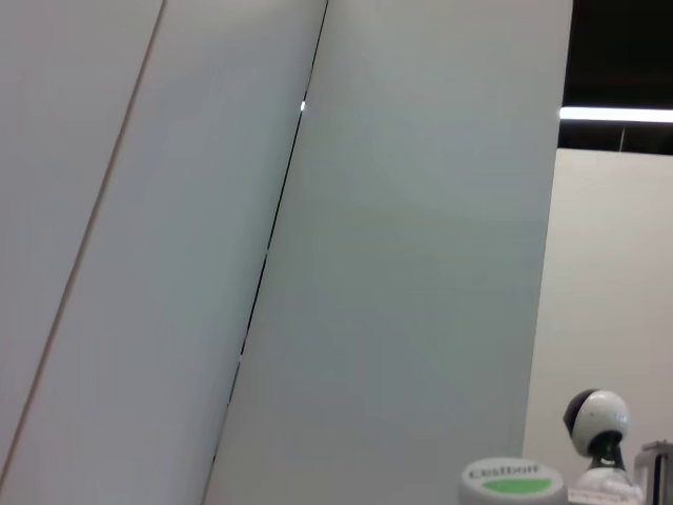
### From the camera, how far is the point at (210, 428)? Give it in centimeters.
~85 centimeters

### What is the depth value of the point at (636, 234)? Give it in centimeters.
~288 centimeters

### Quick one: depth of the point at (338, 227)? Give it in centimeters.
~95 centimeters

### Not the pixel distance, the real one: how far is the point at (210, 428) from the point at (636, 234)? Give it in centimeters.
~256 centimeters

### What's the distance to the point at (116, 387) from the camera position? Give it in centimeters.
~64 centimeters

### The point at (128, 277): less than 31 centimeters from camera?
No

